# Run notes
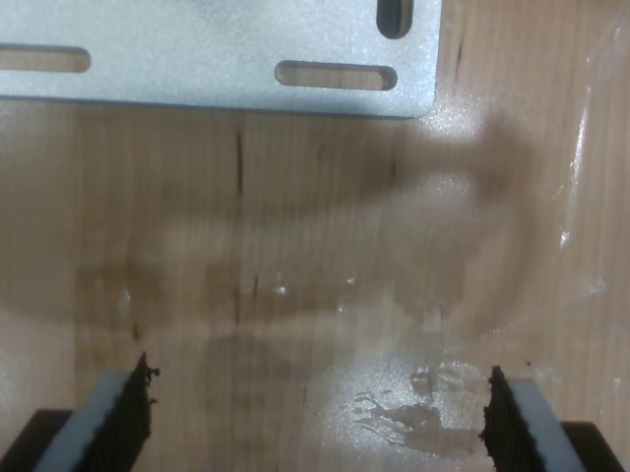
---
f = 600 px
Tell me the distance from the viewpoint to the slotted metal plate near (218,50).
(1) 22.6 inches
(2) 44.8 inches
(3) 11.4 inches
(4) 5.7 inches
4
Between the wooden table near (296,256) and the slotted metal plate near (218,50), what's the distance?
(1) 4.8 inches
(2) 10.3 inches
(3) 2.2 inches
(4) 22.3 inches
3
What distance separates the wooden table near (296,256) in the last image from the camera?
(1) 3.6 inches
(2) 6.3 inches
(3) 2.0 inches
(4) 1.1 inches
2
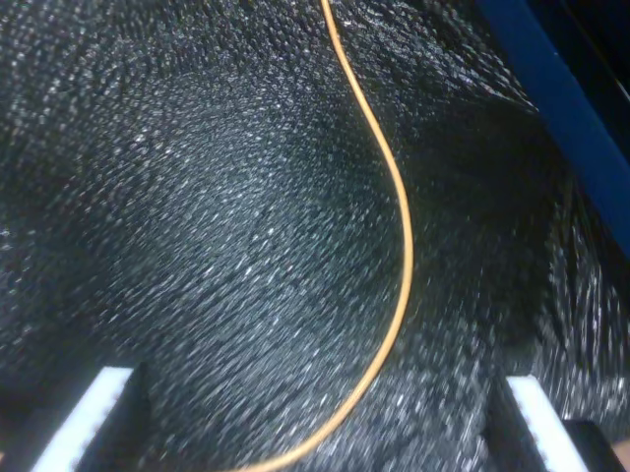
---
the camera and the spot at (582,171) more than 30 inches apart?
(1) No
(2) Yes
1
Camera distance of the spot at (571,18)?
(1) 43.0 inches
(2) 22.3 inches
2
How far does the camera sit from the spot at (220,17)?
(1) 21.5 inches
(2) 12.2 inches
1
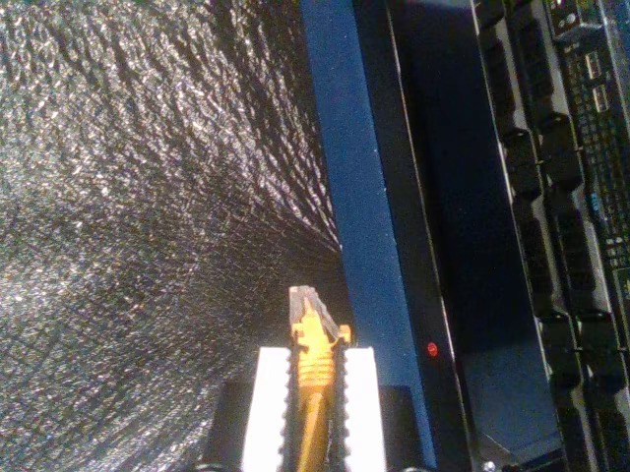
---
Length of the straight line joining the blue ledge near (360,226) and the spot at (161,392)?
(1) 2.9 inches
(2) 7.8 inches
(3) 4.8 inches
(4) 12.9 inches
2
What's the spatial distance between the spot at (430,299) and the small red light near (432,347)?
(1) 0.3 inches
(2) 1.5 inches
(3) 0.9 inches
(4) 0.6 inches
2
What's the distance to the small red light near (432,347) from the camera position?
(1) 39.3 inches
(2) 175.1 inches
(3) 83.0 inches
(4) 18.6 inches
4
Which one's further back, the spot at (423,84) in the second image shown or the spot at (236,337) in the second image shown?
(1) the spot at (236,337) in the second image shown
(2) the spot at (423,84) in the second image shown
2
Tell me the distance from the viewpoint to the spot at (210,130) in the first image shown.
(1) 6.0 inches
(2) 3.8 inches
1
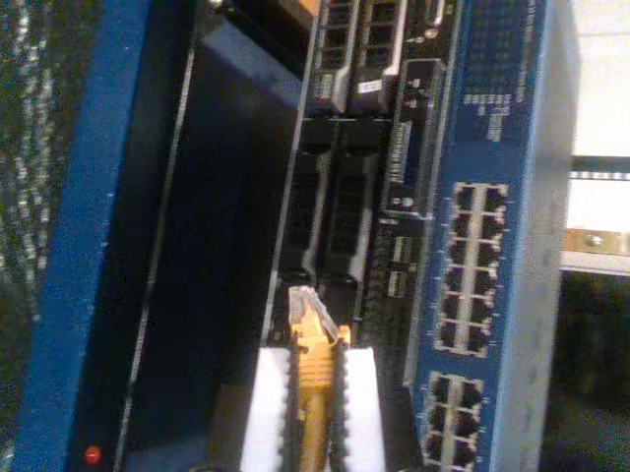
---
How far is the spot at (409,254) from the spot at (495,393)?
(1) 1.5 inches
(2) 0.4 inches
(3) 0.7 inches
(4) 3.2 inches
4
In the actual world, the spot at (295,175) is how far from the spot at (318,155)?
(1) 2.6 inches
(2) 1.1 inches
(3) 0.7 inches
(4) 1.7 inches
3
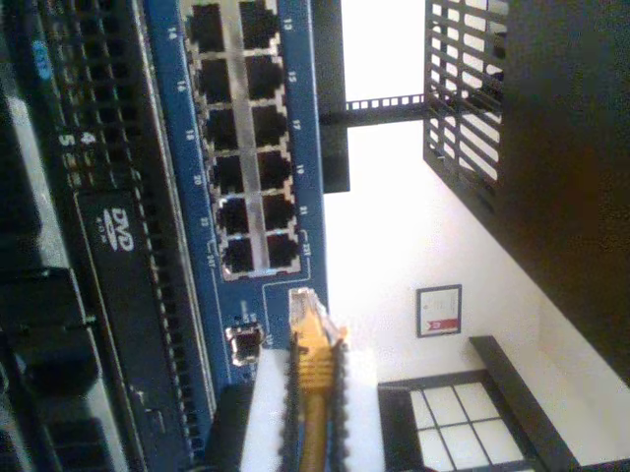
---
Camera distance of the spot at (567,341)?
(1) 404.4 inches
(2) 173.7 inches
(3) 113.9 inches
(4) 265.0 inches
3
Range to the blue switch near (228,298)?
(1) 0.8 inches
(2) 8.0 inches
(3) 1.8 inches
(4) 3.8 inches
2
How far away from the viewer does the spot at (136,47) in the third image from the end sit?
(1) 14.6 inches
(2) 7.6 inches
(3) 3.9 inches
1
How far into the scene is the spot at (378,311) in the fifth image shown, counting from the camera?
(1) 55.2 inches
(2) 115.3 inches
2
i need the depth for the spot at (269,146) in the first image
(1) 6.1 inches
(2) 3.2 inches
1
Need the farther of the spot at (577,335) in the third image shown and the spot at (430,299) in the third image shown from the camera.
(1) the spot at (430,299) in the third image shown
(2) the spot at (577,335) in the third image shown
1
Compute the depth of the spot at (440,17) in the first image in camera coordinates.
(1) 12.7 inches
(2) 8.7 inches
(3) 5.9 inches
3
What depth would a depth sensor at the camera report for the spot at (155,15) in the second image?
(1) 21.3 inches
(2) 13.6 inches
1
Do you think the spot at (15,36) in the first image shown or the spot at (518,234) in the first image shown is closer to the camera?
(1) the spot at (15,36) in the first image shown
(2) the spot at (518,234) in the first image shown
1
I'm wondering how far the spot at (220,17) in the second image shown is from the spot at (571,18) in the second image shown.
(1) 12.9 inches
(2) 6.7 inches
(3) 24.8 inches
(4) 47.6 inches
1
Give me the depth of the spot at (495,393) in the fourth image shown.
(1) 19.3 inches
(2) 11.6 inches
2
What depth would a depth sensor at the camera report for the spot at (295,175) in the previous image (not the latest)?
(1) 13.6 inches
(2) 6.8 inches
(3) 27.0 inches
1
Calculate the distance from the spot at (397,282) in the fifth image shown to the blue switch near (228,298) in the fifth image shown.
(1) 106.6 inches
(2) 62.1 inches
1
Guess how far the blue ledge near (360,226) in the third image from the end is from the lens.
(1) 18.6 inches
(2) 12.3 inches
1
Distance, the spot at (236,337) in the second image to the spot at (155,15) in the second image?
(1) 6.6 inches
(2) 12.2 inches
2
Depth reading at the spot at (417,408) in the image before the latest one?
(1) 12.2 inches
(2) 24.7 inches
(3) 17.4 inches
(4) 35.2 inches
1
